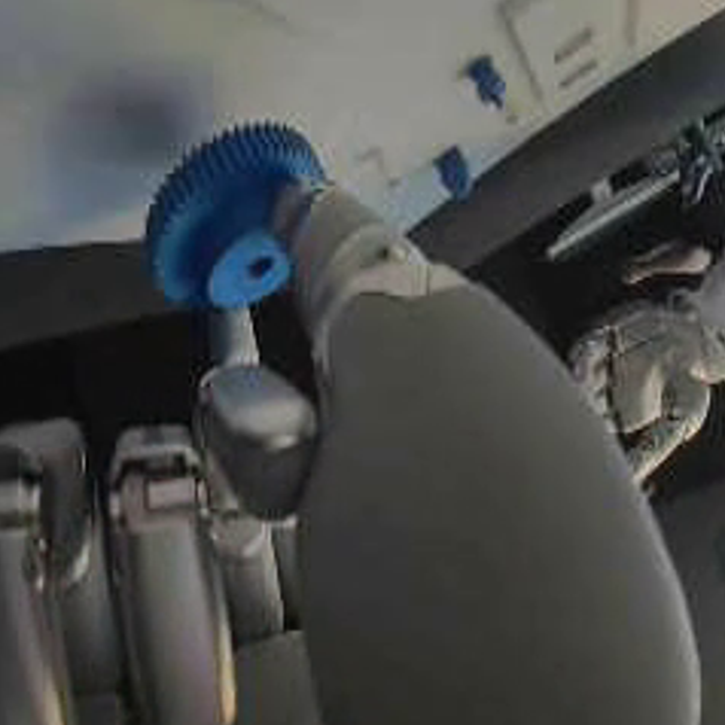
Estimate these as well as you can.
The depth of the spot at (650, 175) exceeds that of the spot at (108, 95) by 117.8 cm.
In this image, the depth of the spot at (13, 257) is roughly 13.0 cm.
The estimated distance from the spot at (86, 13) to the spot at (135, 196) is 8.0 cm.
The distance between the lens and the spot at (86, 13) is 7.3 cm.
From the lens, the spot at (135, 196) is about 14.8 cm away.
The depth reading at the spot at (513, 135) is 27.8 cm.
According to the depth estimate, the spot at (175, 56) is 10.2 cm from the camera.
